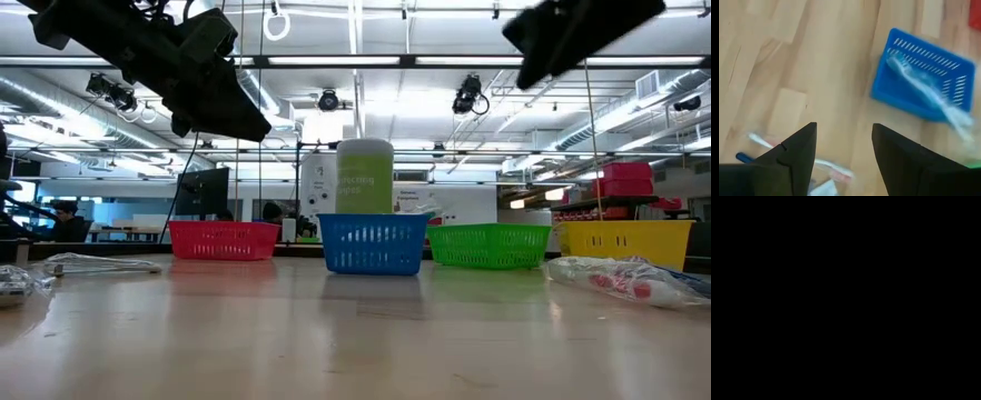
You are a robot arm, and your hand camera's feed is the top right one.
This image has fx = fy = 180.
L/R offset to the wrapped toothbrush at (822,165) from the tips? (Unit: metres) From here, 0.024 metres to the left.
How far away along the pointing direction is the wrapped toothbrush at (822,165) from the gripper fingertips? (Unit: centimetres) 11.5 centimetres from the fingertips.
